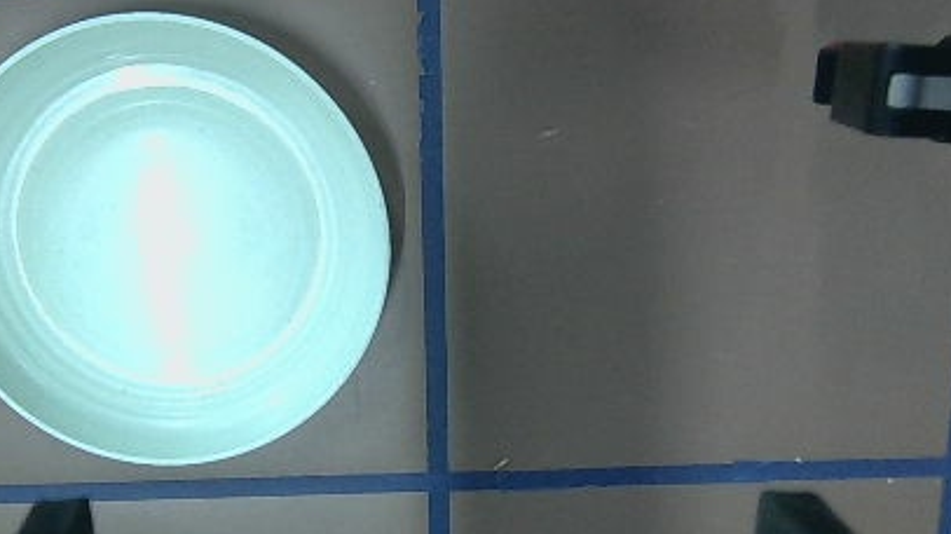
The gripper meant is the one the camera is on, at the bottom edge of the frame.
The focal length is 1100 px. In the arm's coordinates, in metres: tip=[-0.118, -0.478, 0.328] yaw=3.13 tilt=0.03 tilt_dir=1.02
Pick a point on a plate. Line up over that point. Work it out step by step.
Plate: pixel (162, 218)
Where the gripper would land: (399, 167)
Error right in the image ≈ -0.104 m
Error up in the image ≈ -0.019 m
Image right, in the arm's axes = (cos(yaw), sin(yaw)) = (cos(3.13), sin(3.13)) = (-1.000, 0.012)
Image up, in the arm's axes = (-sin(yaw), cos(yaw)) = (-0.012, -1.000)
Move = error right × image right + error up × image up = -0.104 × (-1.000, 0.012) + (-0.019) × (-0.012, -1.000) = (0.104, 0.018) m
Target = tip + move = (-0.118, -0.478) + (0.104, 0.018) = (-0.014, -0.460) m
Distance to move = √(0.104² + 0.018²) = 0.106 m
Already lined up (within 0.02 m)? 0.106 ≥ 0.02, so no
